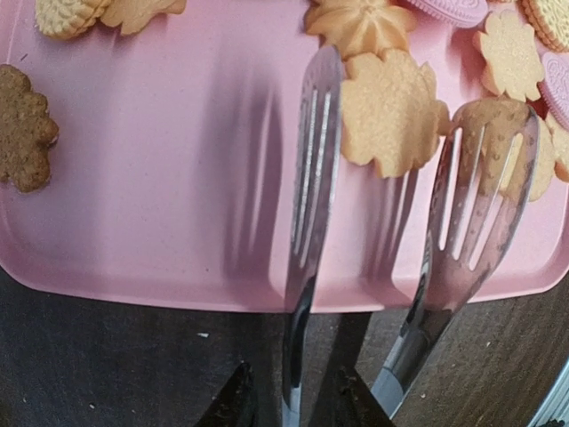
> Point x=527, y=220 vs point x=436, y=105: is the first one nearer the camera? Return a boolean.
False
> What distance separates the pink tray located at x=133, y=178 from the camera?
About 3.8 in
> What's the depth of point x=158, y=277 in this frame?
About 4.2 in
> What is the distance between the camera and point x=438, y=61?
About 3.9 in
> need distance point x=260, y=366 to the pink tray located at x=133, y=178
About 3.7 in
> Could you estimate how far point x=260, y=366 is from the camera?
About 4.8 in
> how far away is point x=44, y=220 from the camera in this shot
About 3.7 in
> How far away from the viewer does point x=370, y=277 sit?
About 4.6 in
